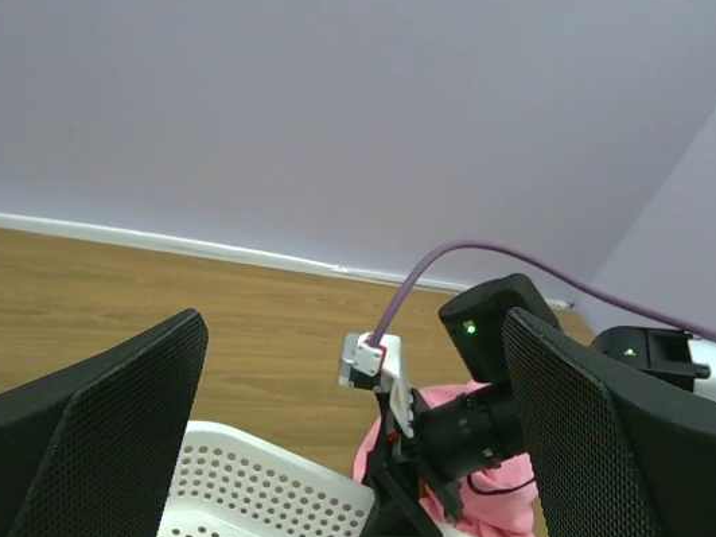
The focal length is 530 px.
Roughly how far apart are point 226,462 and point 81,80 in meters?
0.479

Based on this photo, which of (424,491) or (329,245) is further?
(329,245)

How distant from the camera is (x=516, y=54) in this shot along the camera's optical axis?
741 millimetres

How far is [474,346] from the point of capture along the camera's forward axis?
363 millimetres

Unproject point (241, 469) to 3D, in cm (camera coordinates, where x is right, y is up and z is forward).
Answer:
(-9.5, -16.4, 43.7)

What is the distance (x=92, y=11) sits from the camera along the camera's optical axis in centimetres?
58.6

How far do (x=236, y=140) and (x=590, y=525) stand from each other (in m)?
0.695

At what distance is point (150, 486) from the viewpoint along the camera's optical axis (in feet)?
0.378

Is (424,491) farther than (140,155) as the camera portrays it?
No

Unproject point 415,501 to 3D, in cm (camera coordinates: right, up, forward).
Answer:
(4.1, -16.6, 37.6)

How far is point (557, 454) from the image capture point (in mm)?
107

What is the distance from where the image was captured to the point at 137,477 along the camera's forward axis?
109 millimetres

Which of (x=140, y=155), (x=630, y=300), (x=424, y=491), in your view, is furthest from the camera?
(x=630, y=300)

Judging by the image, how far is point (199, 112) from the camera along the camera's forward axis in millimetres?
682

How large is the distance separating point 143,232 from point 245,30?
320 millimetres

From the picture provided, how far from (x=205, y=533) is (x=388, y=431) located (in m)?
0.188

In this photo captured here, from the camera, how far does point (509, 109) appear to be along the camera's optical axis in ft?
2.607

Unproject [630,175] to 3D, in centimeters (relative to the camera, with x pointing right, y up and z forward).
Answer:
(50.0, 17.0, 94.2)

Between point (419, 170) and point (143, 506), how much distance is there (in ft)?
2.466

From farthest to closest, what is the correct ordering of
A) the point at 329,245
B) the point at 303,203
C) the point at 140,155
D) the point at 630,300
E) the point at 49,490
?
the point at 630,300 → the point at 329,245 → the point at 303,203 → the point at 140,155 → the point at 49,490

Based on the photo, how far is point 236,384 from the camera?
0.591 m

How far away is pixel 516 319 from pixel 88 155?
0.685 metres
